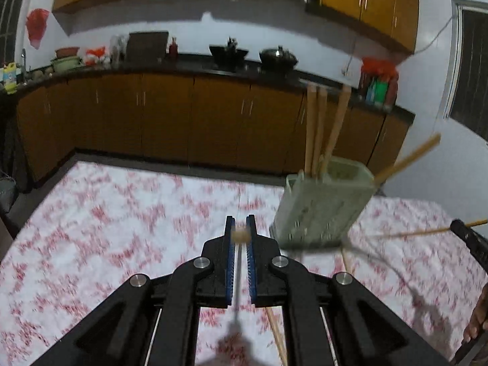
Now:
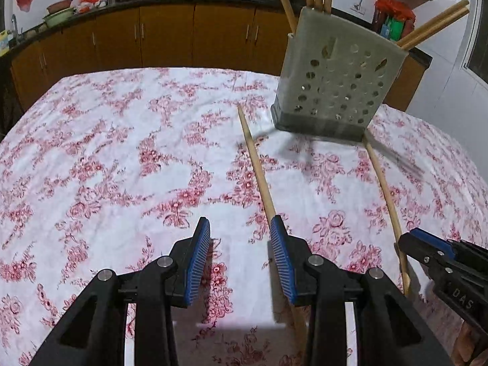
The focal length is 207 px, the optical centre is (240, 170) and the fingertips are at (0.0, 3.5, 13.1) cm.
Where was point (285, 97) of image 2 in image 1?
[281, 231]
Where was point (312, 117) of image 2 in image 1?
[301, 241]
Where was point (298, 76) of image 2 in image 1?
[292, 219]
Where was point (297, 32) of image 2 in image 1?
[293, 189]
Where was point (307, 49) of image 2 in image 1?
[299, 202]
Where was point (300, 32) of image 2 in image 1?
[295, 190]
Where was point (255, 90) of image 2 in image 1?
[256, 209]
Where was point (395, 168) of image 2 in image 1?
[365, 264]
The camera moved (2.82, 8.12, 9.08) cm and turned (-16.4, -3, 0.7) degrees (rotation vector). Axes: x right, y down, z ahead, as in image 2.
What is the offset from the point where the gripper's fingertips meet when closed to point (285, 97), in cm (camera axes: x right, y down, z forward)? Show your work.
In image 1: (281, 231)
Lens distortion: too large to triangulate
Depth ≈ 21.2 cm
Right of the camera ≈ 4.9 cm
Down from the camera ≈ -7.9 cm
From the fingertips = (right, down, depth) − fingertips = (4.9, -7.9, 21.2) − (0.0, 3.5, 13.1) = (4.9, -11.4, 8.1) cm
Between the fingers? no
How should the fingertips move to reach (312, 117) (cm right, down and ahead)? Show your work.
In image 1: (301, 241)
Lens distortion: too large to triangulate
Depth ≈ 22.4 cm
Right of the camera ≈ 8.3 cm
Down from the camera ≈ -6.2 cm
From the fingertips = (right, down, depth) − fingertips = (8.3, -6.2, 22.4) − (0.0, 3.5, 13.1) = (8.3, -9.7, 9.3) cm
Between the fingers? no
